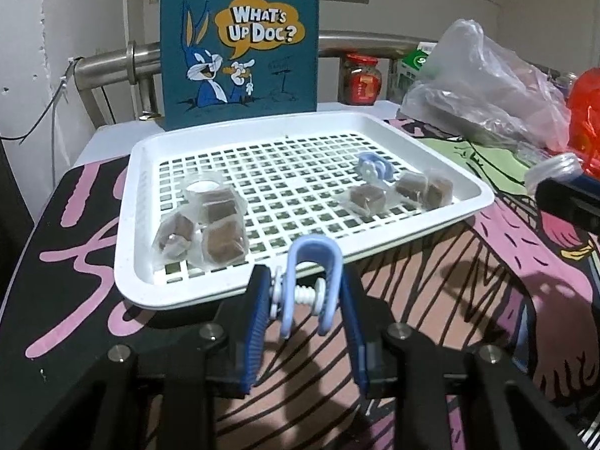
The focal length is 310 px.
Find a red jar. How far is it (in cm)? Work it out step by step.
Location: (362, 83)
Endpoints: (339, 77), (382, 80)
Apparent size = sqrt((382 - 339)**2 + (80 - 77)**2) = 43 px
Real size ~ 8.7 cm
Depth = focal length * real size / apparent size = 310 * 8.7 / 43 = 62.7 cm
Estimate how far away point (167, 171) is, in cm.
31.5
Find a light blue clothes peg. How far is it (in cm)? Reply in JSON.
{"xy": [334, 273], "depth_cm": 11.4}
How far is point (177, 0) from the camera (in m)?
0.362
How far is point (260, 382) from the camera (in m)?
0.144
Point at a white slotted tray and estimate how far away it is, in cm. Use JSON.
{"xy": [134, 246], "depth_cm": 17.8}
